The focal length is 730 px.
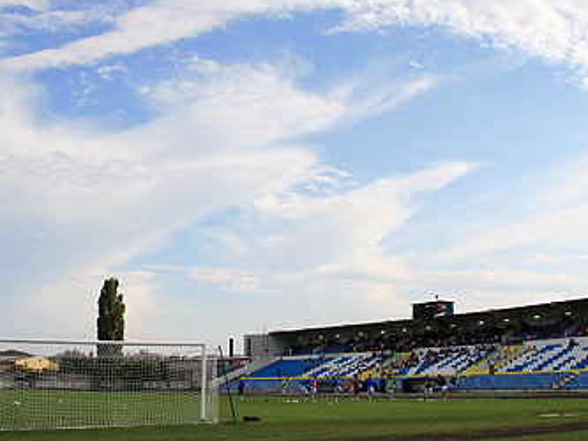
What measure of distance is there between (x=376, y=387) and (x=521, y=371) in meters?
13.4

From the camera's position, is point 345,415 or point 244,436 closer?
point 244,436

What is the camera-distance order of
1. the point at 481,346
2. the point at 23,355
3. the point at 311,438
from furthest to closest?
the point at 481,346, the point at 23,355, the point at 311,438

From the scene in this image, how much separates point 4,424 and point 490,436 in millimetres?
16244

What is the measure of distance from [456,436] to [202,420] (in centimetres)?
1083

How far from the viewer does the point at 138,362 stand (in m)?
31.7

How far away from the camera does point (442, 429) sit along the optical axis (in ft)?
70.3

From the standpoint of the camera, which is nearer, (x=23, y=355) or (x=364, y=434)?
(x=364, y=434)

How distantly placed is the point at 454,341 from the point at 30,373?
54.1 meters

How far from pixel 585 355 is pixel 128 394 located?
38.4 meters

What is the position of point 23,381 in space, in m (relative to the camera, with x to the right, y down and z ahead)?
(-11.25, 6.76, 31.04)

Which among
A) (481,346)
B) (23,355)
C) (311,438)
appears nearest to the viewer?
(311,438)

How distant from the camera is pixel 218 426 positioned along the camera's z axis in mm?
24908

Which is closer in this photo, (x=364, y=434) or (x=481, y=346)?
(x=364, y=434)

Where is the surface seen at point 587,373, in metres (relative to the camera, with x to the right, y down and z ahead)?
(20.23, 10.56, 50.01)

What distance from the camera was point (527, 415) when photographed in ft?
88.8

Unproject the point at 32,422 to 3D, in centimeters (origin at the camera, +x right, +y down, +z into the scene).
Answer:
(-918, 713, 2616)

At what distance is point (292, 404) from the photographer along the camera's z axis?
146 feet

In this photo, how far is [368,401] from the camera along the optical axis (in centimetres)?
4873

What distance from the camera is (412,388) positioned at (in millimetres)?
61233

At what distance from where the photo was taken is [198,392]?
98.6 ft

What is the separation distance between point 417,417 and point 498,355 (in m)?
39.8

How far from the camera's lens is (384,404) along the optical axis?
42620mm
